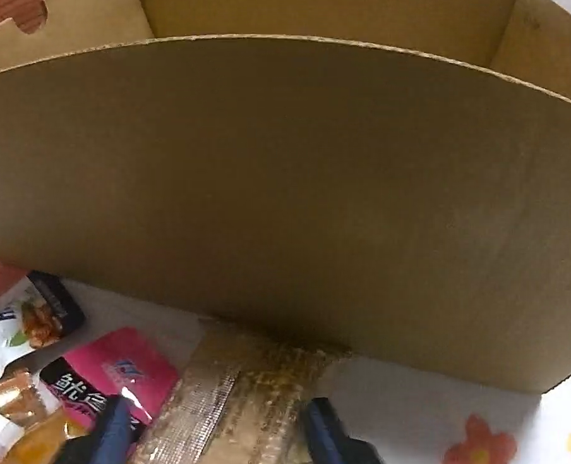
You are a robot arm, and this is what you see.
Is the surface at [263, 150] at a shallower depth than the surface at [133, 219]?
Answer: Yes
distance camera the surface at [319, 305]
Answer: ~129 mm
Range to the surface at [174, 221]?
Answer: ~114 mm
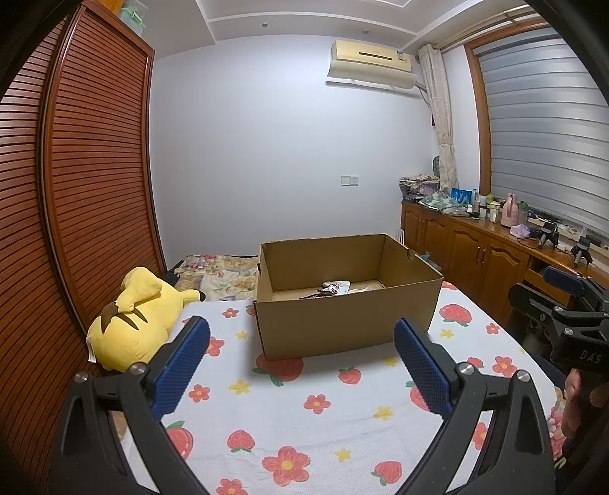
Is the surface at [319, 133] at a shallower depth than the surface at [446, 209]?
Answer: No
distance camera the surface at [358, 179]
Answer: ~2158 mm
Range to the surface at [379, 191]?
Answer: ~2224 mm
